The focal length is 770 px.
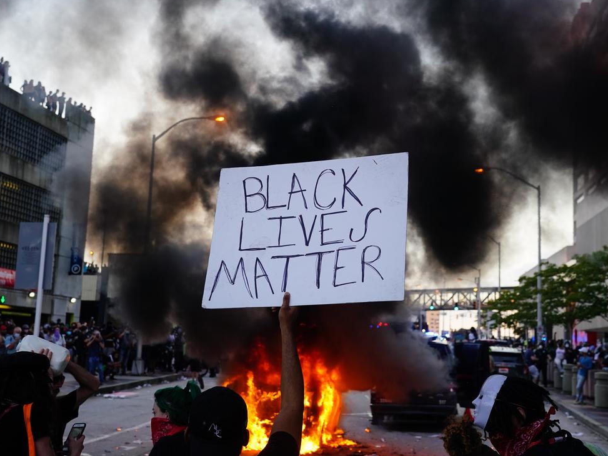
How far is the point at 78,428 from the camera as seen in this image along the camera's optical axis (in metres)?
3.22

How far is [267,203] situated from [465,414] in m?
1.42

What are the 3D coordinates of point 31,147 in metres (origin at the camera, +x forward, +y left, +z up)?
(35.95, 12.73, 3.78)

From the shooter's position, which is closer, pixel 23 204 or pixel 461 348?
pixel 461 348

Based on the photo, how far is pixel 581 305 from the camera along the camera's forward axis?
29.8 metres

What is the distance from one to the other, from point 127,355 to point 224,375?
1485 centimetres

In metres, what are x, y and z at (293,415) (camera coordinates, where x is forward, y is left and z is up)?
(2.73, 0.04, -0.66)

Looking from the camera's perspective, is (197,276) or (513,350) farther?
(513,350)

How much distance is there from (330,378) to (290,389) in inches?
330

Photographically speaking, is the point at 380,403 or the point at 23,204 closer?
the point at 380,403

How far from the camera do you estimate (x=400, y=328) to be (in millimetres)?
13446

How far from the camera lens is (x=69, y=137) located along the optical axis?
117ft

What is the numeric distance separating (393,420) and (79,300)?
29026mm

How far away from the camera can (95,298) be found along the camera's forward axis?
51.3m

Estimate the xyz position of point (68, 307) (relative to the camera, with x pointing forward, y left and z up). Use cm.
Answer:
(3945, 1206, -408)

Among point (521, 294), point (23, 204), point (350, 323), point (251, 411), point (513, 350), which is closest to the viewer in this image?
point (251, 411)

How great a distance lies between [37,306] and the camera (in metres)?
12.4

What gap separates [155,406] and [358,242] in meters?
1.22

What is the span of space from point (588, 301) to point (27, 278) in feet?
68.4

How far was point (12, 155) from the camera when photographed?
34.6 m

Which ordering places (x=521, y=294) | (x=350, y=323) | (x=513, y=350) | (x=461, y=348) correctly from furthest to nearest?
1. (x=521, y=294)
2. (x=513, y=350)
3. (x=461, y=348)
4. (x=350, y=323)

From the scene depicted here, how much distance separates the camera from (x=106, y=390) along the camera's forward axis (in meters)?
19.6

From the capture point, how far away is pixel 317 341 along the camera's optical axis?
11.1 meters
